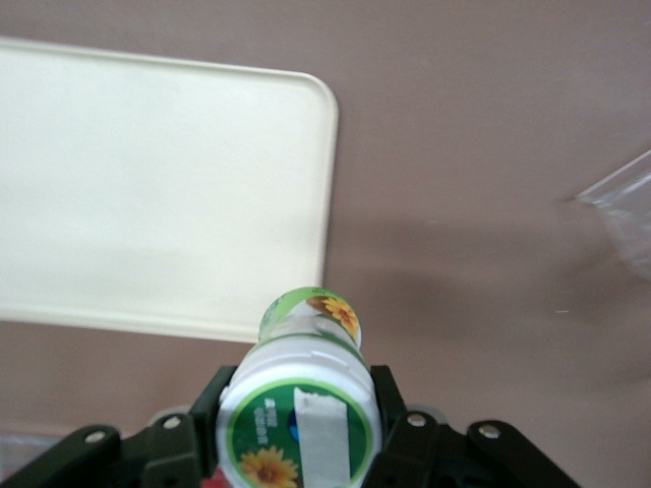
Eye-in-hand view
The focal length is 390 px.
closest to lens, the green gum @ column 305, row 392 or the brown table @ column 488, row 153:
the green gum
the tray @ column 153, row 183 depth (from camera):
0.375 metres
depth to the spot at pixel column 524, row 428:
0.458 metres
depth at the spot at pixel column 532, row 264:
0.403 metres
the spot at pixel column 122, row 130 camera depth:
0.362 metres
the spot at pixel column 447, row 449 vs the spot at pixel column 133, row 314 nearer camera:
the spot at pixel column 447, row 449
